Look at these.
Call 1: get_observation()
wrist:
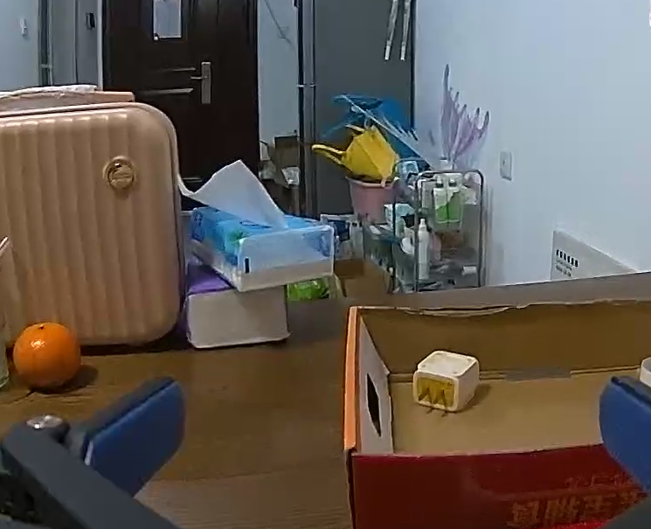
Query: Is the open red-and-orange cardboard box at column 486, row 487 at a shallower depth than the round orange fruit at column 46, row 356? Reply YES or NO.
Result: YES
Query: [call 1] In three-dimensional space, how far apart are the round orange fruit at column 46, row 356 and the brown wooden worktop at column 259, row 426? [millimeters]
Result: 202 millimeters
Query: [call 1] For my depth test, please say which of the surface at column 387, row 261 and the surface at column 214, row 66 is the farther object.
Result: The surface at column 214, row 66
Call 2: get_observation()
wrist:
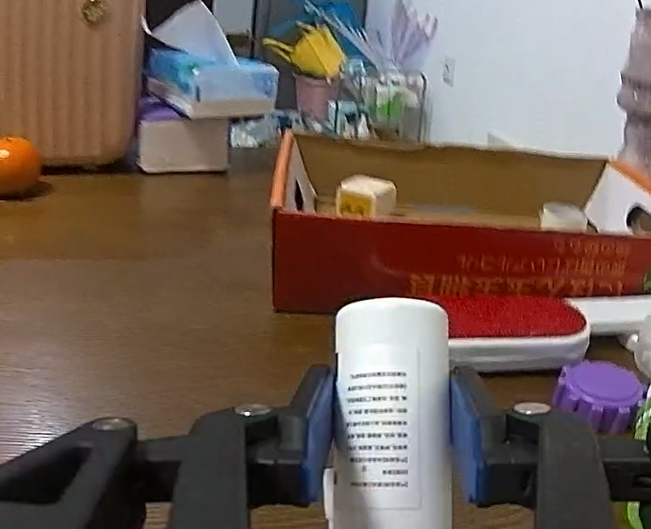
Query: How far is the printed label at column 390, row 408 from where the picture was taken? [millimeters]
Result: 131 millimeters
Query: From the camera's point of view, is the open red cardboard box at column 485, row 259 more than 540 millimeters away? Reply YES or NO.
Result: NO
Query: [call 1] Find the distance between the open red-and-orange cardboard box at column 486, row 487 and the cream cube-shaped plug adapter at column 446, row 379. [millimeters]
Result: 168 millimeters
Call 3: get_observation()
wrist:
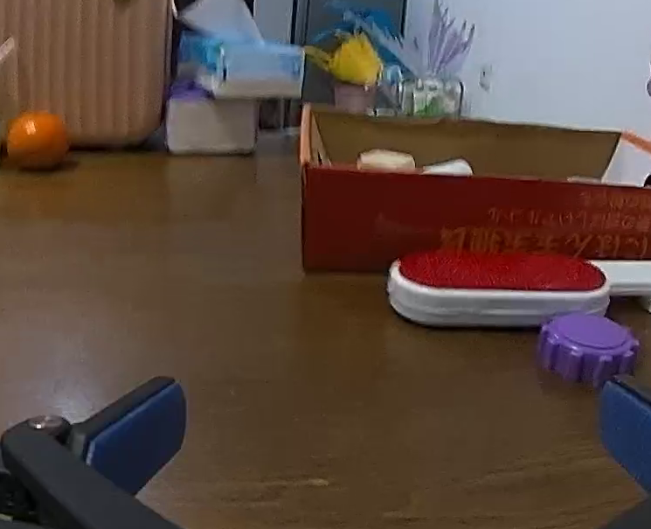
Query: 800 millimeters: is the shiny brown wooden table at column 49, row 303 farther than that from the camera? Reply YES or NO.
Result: NO
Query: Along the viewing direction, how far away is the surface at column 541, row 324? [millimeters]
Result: 352 millimeters
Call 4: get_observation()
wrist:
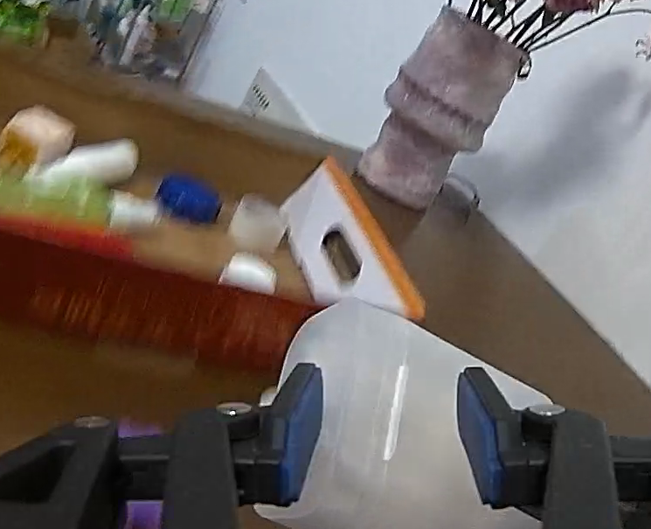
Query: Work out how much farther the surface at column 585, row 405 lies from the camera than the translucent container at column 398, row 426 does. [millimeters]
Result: 436 millimeters
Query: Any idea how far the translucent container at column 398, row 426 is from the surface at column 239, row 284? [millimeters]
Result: 214 millimeters
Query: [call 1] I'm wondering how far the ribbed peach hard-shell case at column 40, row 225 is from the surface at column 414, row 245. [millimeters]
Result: 1864 millimeters
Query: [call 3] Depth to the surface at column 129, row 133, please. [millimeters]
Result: 679 millimeters
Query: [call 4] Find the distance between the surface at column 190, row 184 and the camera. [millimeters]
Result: 526 millimeters
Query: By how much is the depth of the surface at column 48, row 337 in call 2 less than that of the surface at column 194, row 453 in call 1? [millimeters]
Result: 84 millimeters
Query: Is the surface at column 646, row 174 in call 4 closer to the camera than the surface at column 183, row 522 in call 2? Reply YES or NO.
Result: NO
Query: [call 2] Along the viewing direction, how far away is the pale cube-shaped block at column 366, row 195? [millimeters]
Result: 568 millimeters
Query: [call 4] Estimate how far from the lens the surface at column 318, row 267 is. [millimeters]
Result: 522 millimeters
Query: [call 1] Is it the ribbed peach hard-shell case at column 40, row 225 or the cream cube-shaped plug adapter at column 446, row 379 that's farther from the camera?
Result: The ribbed peach hard-shell case
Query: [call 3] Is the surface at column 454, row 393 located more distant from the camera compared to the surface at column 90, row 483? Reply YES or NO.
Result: YES
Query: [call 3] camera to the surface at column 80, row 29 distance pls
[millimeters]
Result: 625 millimeters
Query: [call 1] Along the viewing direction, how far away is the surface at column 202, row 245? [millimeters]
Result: 672 millimeters
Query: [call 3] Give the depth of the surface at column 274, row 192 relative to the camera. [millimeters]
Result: 585 millimeters
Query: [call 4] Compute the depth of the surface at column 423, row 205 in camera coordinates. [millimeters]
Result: 821 millimeters
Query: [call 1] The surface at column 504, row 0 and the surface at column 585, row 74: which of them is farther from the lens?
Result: The surface at column 504, row 0
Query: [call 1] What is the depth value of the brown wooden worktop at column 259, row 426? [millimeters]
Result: 498 millimeters
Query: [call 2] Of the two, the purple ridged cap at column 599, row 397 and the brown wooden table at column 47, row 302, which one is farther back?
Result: The brown wooden table
